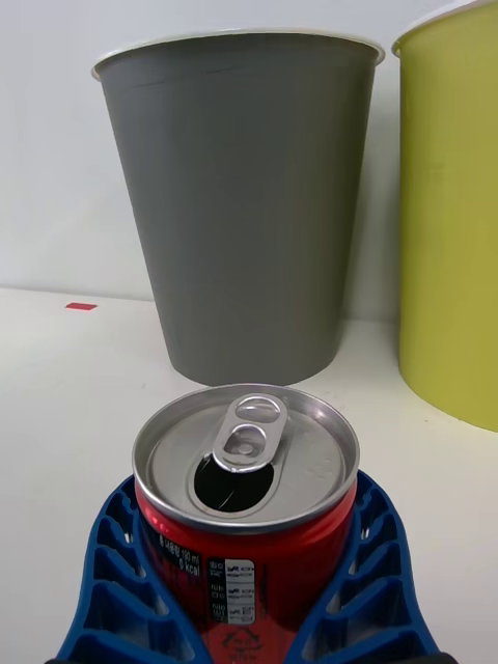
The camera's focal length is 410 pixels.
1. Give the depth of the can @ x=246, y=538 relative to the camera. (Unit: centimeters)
Approximately 8.7 cm.
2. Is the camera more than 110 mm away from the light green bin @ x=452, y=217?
Yes.
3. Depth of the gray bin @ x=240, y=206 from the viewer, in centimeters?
Approximately 25.5 cm.
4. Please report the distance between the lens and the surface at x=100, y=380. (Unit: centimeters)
Approximately 34.5 cm.
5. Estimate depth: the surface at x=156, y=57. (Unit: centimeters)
Approximately 21.9 cm.
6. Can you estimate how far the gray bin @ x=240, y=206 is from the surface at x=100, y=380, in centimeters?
Approximately 19.1 cm.
